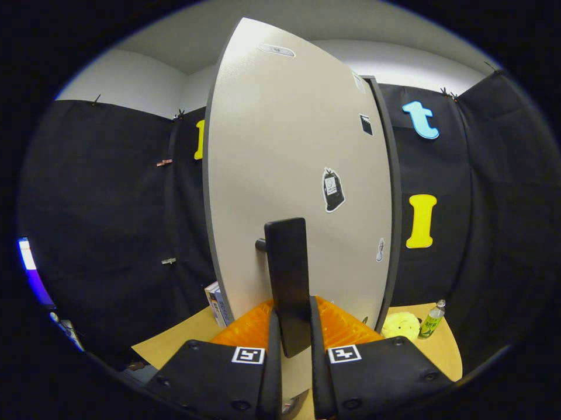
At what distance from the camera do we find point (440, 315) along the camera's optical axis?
346 millimetres

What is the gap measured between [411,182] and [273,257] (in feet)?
2.96

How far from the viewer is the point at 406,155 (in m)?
0.73

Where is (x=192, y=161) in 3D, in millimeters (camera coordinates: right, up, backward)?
(-527, 330, -1025)

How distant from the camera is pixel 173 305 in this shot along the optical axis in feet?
2.89

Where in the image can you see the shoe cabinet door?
[292, 151]

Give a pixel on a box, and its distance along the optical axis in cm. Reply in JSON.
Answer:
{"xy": [215, 304], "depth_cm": 60.6}

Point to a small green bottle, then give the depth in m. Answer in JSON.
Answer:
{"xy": [432, 319], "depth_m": 0.357}

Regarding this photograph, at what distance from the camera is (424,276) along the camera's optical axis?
2.435 feet

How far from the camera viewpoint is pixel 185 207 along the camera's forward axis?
3.335 feet

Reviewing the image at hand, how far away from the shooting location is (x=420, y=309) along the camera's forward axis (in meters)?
0.56

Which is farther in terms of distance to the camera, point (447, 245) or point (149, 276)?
point (149, 276)

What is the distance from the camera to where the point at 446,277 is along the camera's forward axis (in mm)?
689

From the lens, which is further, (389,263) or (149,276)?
(149,276)

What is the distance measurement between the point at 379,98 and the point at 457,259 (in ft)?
3.32

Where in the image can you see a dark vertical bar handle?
(285, 262)

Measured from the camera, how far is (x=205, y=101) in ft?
3.43

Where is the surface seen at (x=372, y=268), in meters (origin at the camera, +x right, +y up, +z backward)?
(0.150, -0.110, -0.274)

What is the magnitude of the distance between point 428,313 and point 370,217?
0.73 meters

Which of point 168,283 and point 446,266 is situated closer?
point 446,266

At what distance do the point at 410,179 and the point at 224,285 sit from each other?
928mm
